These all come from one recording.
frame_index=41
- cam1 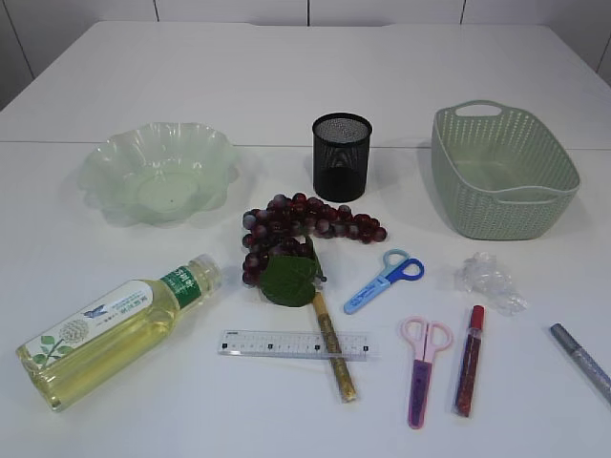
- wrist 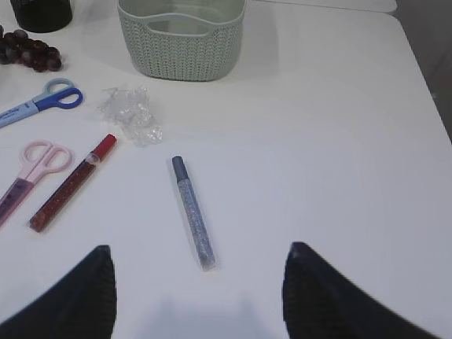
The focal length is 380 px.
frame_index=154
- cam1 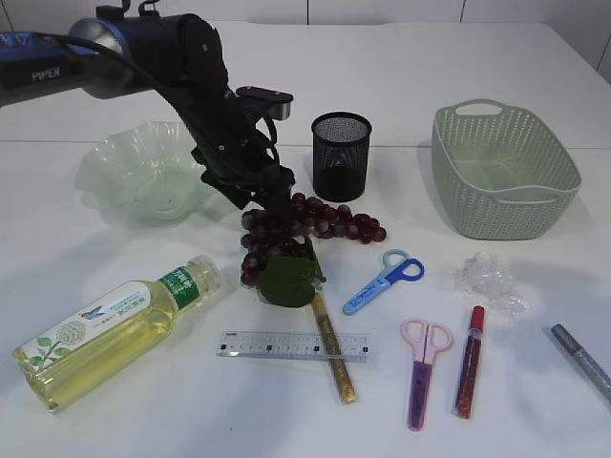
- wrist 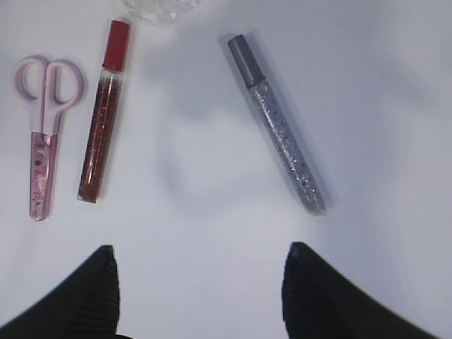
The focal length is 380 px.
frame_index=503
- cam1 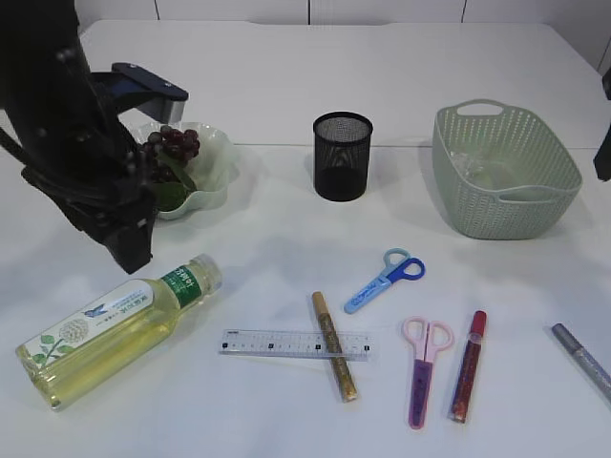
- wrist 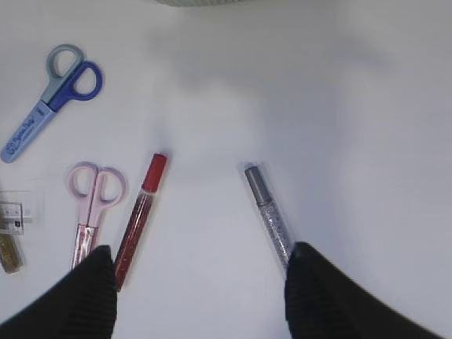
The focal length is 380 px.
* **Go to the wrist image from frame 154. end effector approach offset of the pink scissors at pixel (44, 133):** 18 cm
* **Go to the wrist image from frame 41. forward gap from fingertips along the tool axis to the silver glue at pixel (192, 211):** 23 cm
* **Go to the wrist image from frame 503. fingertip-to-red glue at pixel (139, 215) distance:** 22 cm
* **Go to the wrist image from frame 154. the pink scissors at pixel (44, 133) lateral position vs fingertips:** 11 cm to the left
